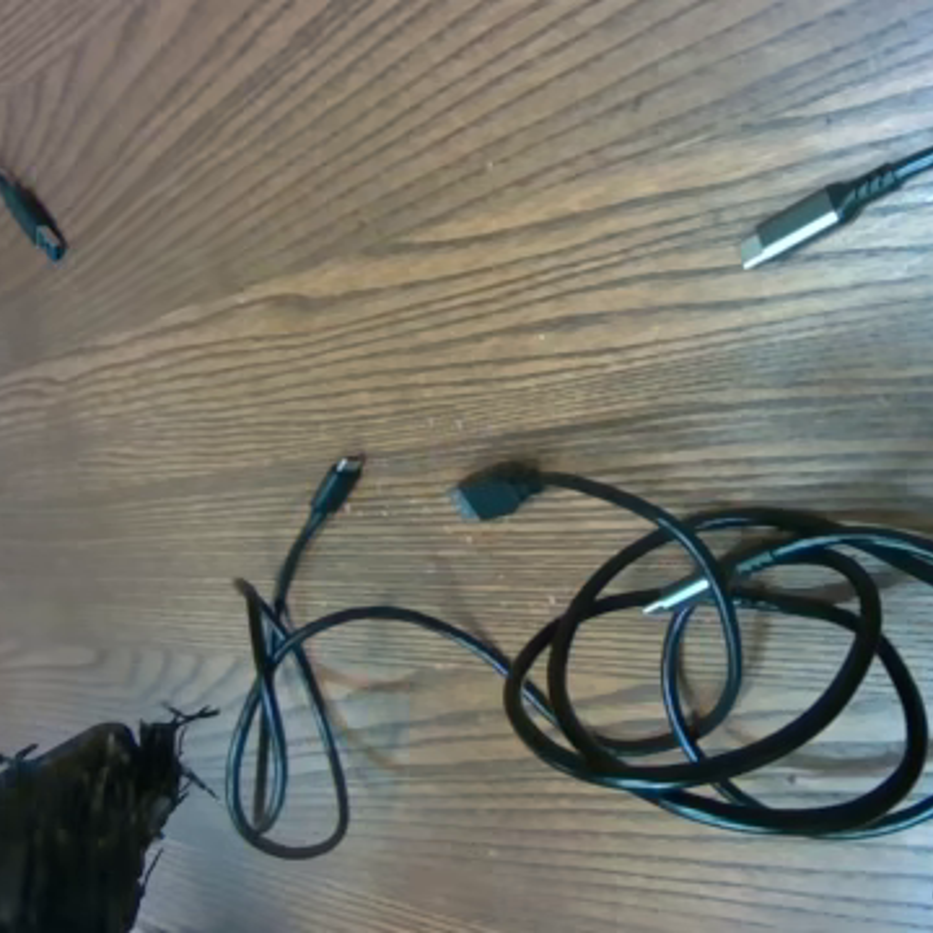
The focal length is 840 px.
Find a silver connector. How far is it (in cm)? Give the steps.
Position in the image: (815, 216)
Opposite edges: (741, 256), (834, 204)
Span in the image = sqrt((834 - 741)^2 + (256 - 204)^2) = 107 px
Real span ≈ 2.7 cm
Depth = focal length * real span / span in the image = 840 * 2.7 / 107 = 21.2 cm
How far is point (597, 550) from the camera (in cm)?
28.2
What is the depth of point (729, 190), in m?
0.230
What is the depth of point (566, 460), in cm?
27.9
